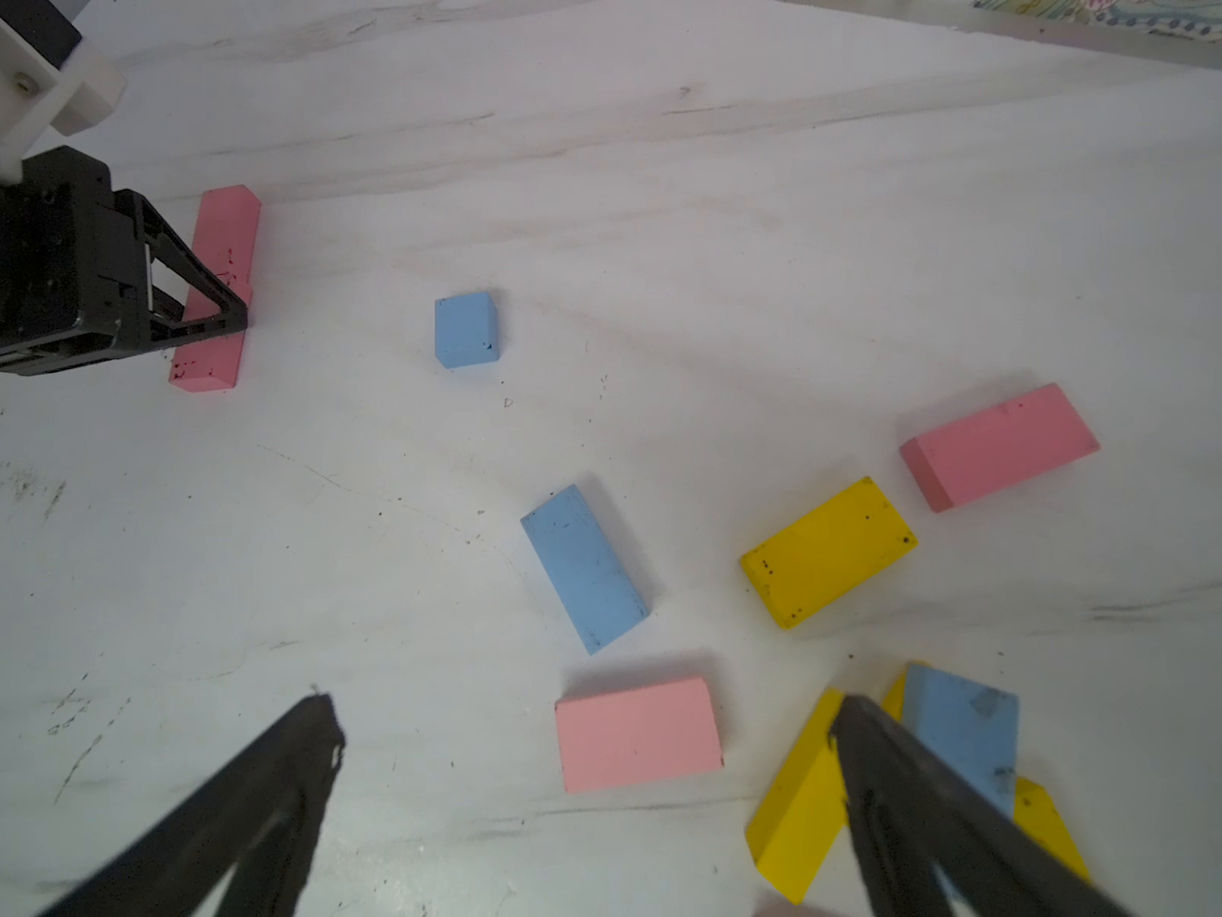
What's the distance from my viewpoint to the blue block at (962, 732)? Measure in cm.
I'd say 16.6 centimetres.
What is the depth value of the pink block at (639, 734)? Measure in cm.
The depth is 19.4 centimetres.
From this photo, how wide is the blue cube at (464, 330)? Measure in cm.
I'd say 3.3 centimetres.
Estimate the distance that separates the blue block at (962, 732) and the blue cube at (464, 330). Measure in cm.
That's roughly 24.7 centimetres.
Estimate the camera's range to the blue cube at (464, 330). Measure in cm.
That's 25.8 centimetres.
